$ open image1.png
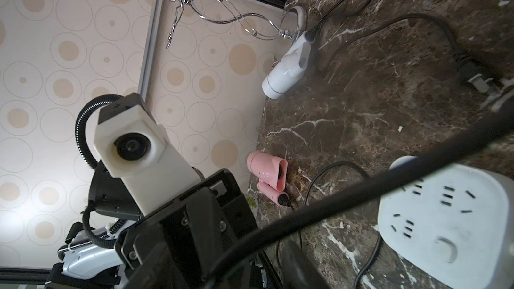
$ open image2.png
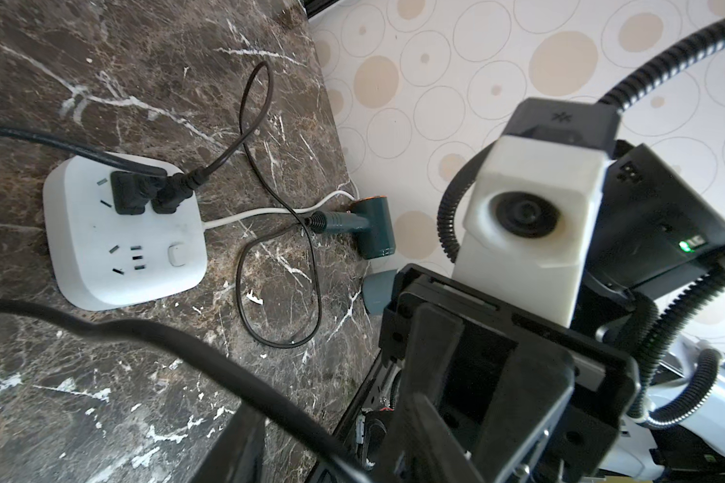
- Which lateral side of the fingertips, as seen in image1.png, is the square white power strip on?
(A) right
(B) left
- A
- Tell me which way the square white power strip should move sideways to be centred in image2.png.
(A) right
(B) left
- A
